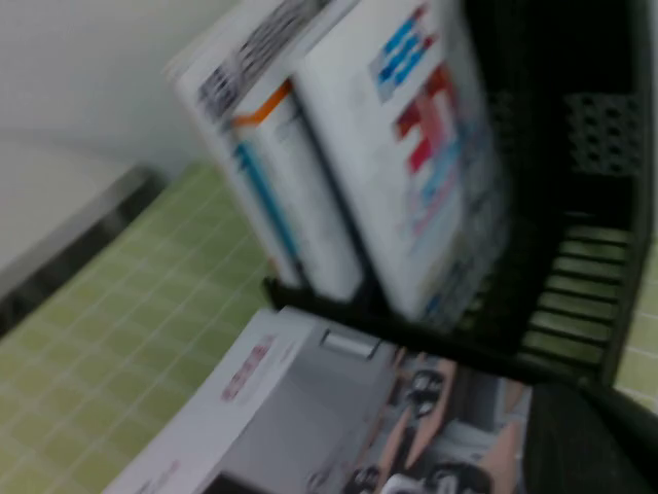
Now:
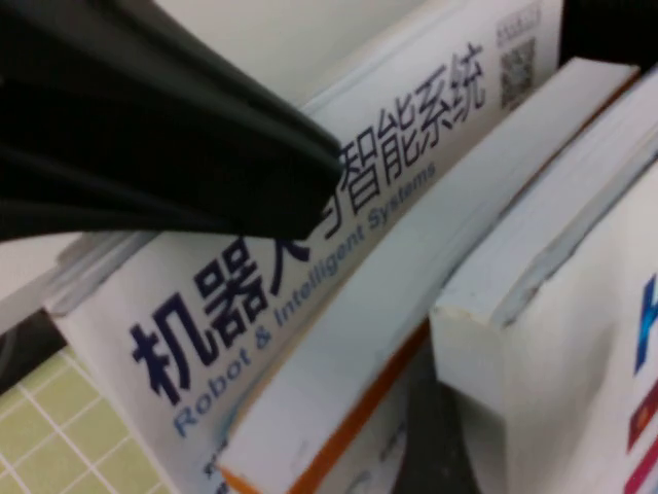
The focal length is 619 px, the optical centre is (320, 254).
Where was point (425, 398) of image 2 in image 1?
on the gripper
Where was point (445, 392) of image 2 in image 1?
on the gripper
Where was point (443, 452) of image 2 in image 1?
on the gripper
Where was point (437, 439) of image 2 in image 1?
on the gripper
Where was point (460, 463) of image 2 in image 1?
on the gripper
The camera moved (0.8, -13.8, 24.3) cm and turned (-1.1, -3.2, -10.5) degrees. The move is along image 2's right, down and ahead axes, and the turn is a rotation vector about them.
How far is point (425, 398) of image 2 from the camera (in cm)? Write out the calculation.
Same point in image 1: it moves with the camera, so can't triangulate
Depth by eye ≈ 10.3 cm
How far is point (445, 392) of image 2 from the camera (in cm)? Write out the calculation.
Same point in image 1: it moves with the camera, so can't triangulate
Depth by eye ≈ 10.7 cm
